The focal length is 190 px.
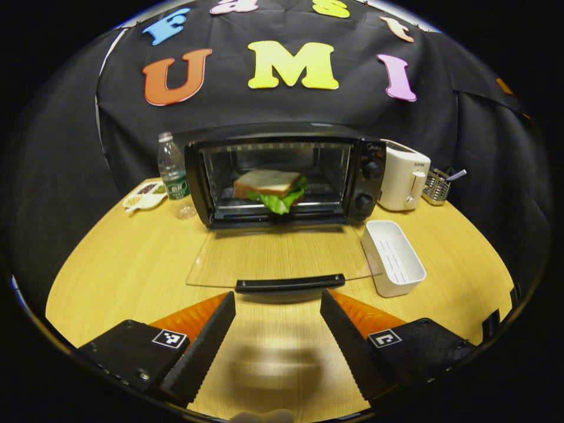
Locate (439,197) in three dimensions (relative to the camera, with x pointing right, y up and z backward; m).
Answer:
(0.448, 0.050, -0.394)

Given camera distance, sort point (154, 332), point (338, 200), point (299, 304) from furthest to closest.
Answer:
point (338, 200)
point (299, 304)
point (154, 332)

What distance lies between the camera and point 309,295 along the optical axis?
0.23 meters

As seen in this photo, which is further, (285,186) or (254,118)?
(254,118)

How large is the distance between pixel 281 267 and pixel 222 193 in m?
0.21

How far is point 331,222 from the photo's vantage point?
331 millimetres

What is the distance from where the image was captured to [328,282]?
19.8cm

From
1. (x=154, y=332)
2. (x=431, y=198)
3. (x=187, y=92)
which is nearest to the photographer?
(x=154, y=332)

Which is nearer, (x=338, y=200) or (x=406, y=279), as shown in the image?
(x=406, y=279)

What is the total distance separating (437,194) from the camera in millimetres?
394

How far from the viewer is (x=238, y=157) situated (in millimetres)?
463

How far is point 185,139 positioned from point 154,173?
0.23 m

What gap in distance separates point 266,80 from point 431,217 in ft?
2.33

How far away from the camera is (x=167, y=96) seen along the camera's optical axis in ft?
1.57

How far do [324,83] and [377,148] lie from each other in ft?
1.60

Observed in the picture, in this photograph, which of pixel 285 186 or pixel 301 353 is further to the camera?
pixel 285 186

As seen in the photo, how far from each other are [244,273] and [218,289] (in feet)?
0.16

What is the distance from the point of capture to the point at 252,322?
194mm

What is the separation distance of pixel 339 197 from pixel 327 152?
5.07 inches

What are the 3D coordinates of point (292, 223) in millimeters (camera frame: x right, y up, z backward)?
(20, -25, -337)

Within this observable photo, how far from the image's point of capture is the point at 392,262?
0.843 feet

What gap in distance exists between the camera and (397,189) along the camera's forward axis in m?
0.36

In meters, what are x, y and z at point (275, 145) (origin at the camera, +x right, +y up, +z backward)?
(-0.009, 0.110, -0.260)
